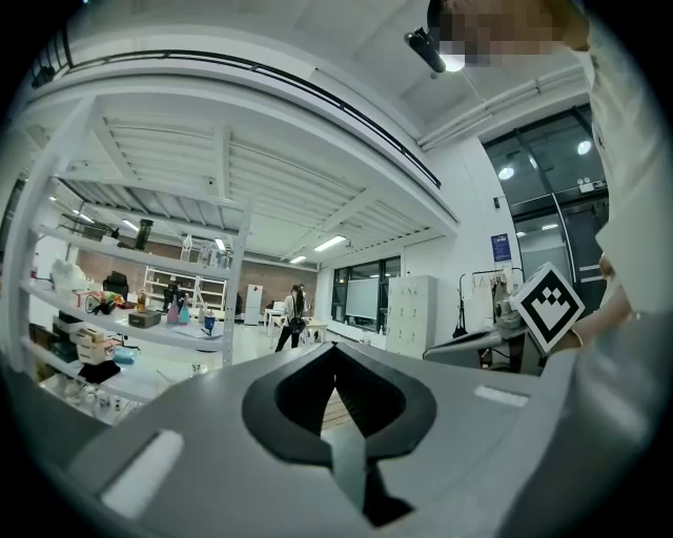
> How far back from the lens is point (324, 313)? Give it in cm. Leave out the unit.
564
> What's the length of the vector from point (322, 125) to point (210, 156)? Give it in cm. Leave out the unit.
150
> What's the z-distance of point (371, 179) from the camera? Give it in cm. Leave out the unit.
161
